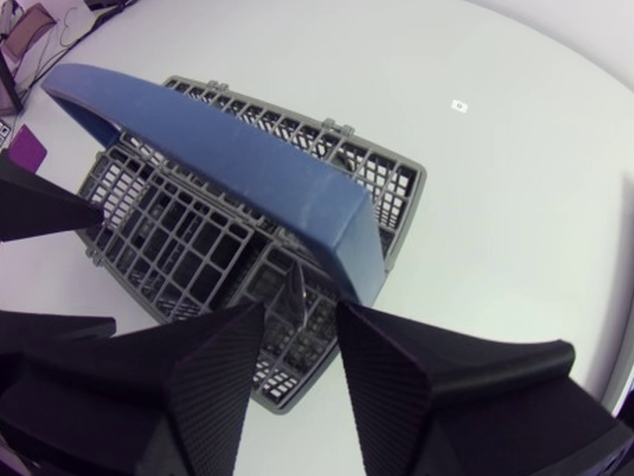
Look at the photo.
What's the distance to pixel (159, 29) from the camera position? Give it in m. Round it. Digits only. 0.46
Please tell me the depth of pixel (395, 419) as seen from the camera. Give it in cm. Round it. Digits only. 5
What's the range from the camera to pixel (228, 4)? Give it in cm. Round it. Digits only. 44
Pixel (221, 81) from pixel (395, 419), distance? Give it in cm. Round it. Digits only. 42
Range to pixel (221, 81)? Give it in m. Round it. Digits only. 0.37
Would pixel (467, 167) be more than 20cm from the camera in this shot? Yes.
